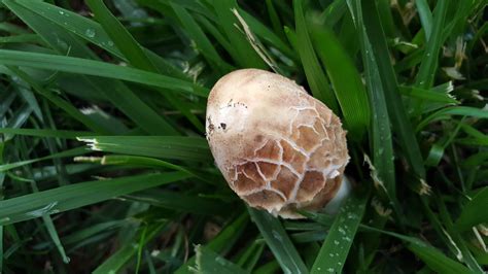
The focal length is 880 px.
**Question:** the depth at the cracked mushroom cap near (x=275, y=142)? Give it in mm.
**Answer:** It's 262 millimetres away.

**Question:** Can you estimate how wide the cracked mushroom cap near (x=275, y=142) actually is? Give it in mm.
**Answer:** 38 millimetres

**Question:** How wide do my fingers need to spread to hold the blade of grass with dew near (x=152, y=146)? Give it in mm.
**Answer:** I'd estimate 7 millimetres.

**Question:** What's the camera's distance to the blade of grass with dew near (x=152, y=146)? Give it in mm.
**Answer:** About 292 millimetres.

